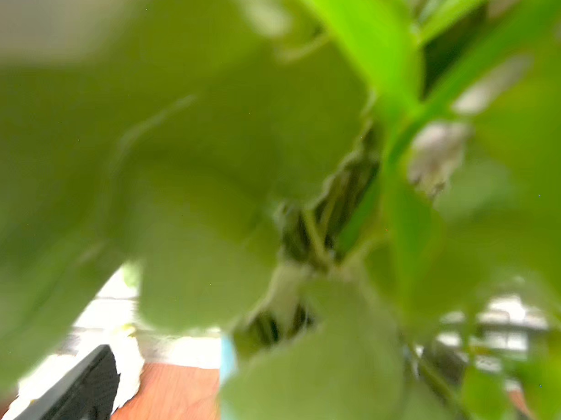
Is the leaf at (491, 410) right of the gripper or left of it?
right

